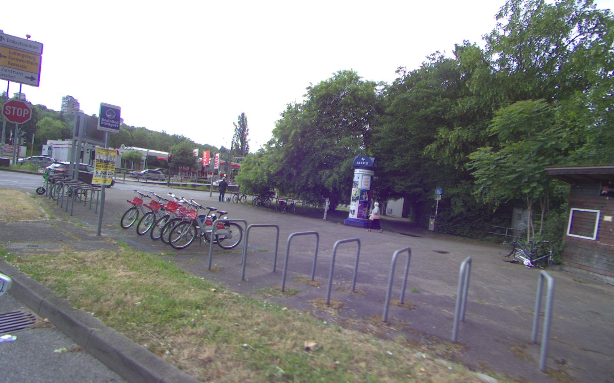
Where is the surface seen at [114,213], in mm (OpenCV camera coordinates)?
(-7236, 488, 11800)

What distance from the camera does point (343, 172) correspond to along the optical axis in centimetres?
2051

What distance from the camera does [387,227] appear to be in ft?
70.2

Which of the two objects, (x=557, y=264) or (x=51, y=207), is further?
(x=51, y=207)

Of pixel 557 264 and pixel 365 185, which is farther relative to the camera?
pixel 365 185

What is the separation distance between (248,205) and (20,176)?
16431 mm

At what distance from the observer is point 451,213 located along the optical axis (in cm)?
1962

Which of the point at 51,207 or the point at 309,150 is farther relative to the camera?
the point at 309,150

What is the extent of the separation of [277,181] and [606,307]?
55.9 feet

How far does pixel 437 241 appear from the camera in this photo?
15865mm

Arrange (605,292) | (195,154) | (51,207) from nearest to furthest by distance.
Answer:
(605,292) → (51,207) → (195,154)

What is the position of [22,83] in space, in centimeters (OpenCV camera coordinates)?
(-1143, -449, 1259)

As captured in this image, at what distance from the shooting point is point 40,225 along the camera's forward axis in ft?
26.4

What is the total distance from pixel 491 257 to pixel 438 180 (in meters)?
9.67

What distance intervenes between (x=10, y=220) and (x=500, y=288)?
1169cm

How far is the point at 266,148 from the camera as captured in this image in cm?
2274

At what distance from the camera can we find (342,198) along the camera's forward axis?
32.8 m

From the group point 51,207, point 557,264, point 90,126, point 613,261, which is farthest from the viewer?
point 90,126

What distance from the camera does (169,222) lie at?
7.32 meters

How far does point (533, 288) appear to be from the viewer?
6.86 metres

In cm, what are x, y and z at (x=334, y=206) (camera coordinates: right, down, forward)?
(209, 46, 2586)

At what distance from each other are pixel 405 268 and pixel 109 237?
7059 mm

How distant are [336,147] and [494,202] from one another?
9.94 metres
